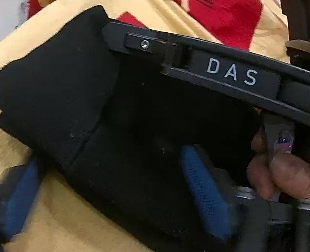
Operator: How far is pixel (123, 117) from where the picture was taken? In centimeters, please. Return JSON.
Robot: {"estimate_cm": 12.0}
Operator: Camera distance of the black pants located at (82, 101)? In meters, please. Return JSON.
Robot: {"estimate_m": 0.105}
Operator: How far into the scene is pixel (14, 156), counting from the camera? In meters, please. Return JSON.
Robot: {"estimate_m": 0.106}
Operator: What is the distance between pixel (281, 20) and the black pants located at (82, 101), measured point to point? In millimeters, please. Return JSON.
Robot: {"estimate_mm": 362}
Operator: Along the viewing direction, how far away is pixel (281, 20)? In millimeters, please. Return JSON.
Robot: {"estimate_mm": 312}
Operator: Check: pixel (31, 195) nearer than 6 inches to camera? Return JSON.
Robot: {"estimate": true}
